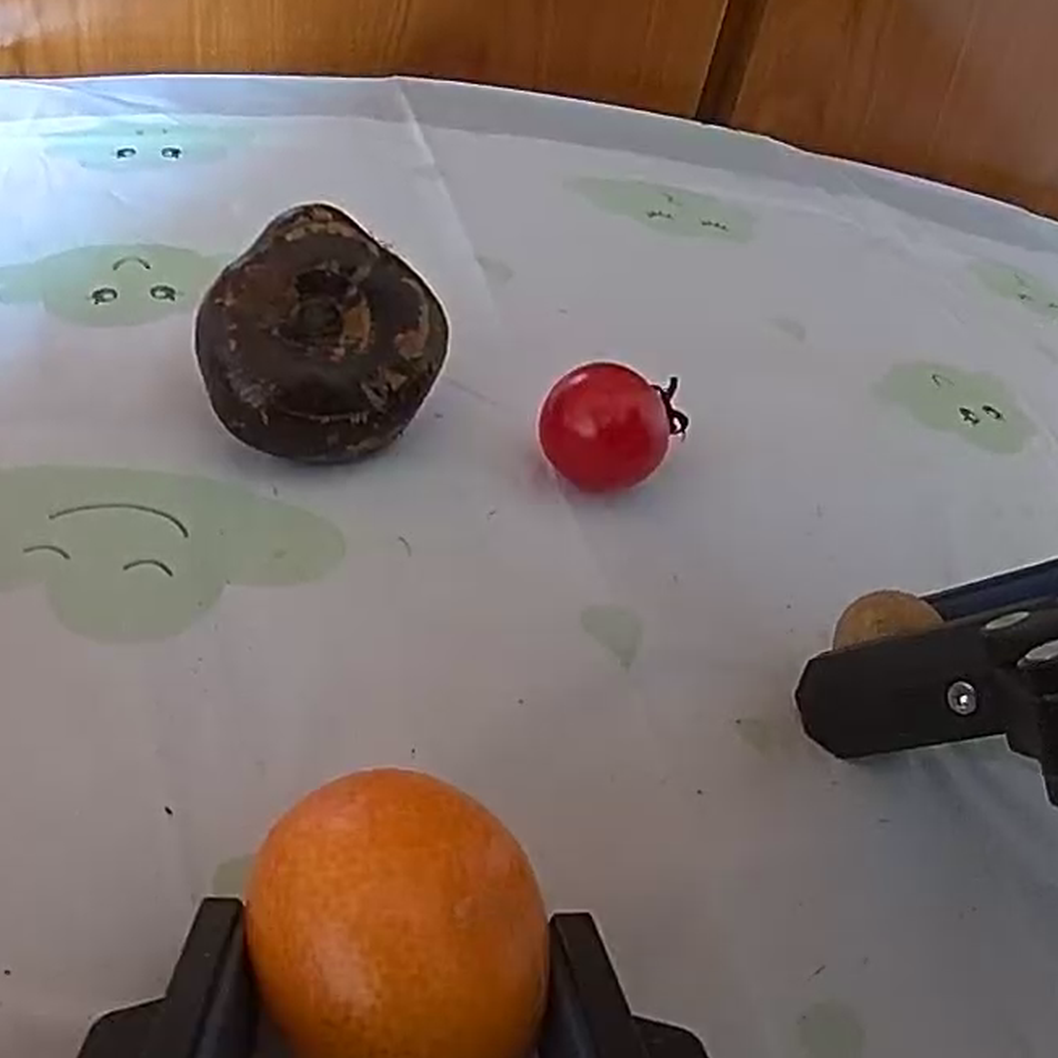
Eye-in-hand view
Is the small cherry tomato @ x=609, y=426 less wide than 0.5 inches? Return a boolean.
false
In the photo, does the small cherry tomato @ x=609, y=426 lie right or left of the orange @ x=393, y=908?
right
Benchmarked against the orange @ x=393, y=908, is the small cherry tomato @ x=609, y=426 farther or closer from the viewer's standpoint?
farther
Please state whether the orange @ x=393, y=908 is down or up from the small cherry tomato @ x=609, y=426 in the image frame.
down
